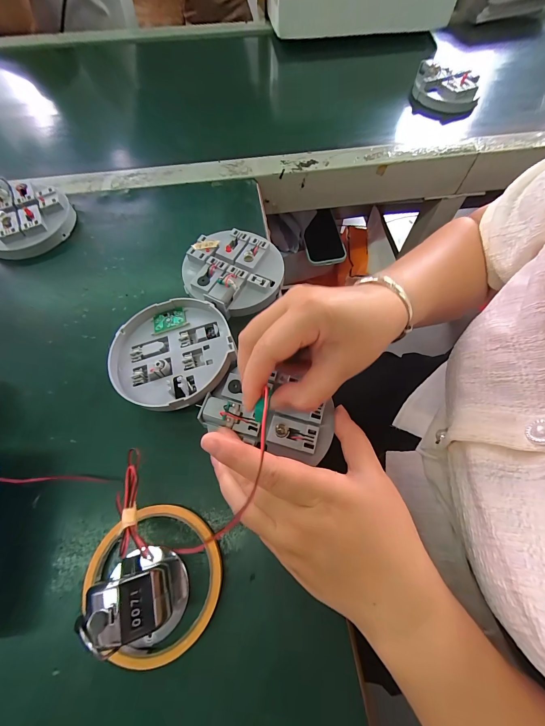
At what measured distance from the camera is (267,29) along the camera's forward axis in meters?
0.589

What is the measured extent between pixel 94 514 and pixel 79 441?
60 millimetres

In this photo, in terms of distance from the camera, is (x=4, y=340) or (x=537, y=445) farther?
(x=4, y=340)

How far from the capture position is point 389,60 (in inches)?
23.31

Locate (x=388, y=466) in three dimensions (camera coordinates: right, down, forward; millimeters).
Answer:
(130, 117, 335)

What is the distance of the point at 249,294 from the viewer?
0.300 meters

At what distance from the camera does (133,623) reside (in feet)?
0.529

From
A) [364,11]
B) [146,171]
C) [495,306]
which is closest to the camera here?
[495,306]

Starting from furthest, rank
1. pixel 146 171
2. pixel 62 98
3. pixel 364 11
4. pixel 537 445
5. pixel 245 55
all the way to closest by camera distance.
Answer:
1. pixel 62 98
2. pixel 245 55
3. pixel 364 11
4. pixel 146 171
5. pixel 537 445

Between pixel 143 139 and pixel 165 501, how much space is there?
1.099m

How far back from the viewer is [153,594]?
17.1 cm

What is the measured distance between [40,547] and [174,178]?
41.2 centimetres

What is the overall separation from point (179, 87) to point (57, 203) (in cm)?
63.9

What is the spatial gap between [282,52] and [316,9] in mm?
80

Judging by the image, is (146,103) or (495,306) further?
(146,103)

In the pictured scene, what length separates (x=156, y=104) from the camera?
0.791m

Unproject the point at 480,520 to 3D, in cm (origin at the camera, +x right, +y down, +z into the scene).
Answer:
(13.5, 10.3, 19.4)

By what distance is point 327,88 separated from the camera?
2.122 feet

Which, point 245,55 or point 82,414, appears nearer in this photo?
point 82,414

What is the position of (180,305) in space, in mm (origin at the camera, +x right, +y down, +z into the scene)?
(-88, -55, 285)

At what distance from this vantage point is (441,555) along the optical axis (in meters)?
0.277

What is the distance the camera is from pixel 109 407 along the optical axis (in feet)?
0.838

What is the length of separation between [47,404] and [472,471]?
13.29 inches
